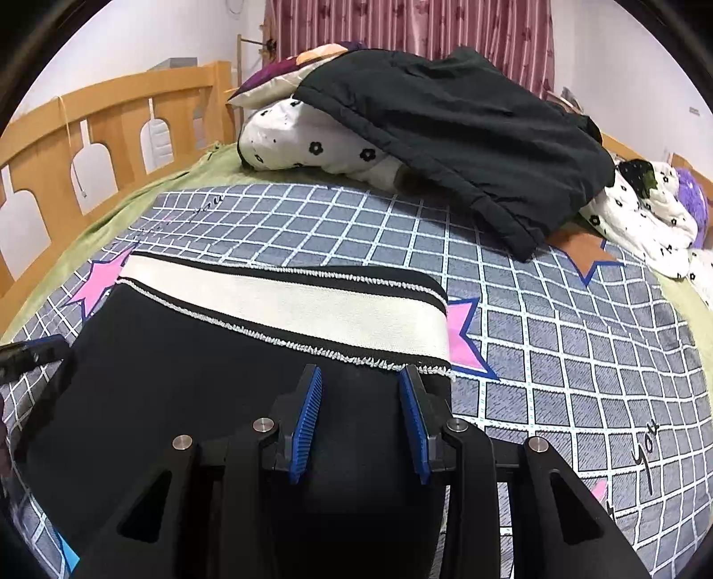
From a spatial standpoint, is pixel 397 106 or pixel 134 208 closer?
pixel 397 106

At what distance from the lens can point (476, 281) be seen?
27.6 centimetres

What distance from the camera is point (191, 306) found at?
168mm

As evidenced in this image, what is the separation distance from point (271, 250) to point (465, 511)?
321 mm

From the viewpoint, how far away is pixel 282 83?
17.80 inches

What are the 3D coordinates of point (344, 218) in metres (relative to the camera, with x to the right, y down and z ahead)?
(-0.023, -0.119, 0.370)

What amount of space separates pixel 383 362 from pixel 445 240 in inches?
9.88

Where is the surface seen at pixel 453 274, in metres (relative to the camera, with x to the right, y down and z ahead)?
(0.100, -0.031, 0.285)

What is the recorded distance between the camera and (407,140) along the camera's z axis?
32.4 centimetres

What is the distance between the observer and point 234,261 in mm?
300

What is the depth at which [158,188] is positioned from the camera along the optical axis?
1.849ft

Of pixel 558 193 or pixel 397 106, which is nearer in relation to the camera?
pixel 558 193

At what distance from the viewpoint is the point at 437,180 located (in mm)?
316

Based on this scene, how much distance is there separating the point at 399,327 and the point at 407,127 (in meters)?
0.317

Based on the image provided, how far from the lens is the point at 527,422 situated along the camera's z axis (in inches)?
6.43

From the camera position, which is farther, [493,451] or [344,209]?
[344,209]

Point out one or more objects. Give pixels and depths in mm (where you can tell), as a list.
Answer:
- dotted white pillow [311, 147]: 433 mm
- wooden bed rail [89, 133]
- black jacket [454, 142]: 310 mm

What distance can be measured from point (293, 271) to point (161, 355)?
106mm
